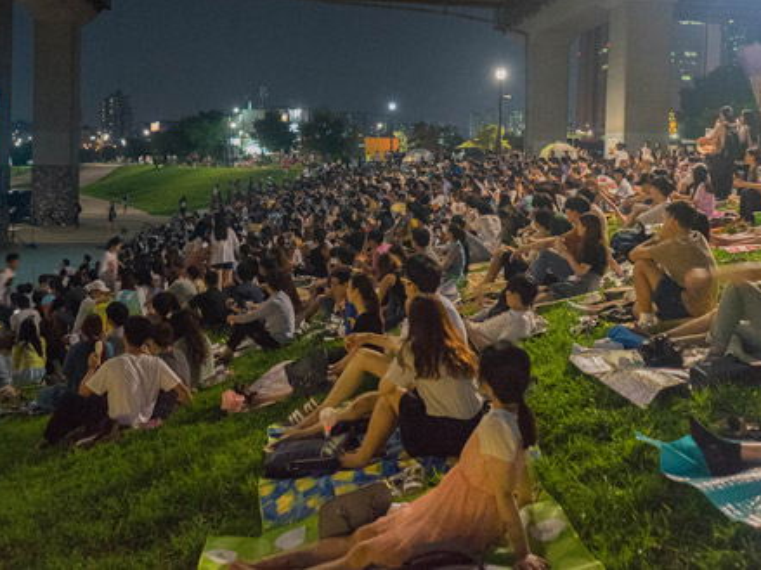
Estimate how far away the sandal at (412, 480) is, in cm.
463.3
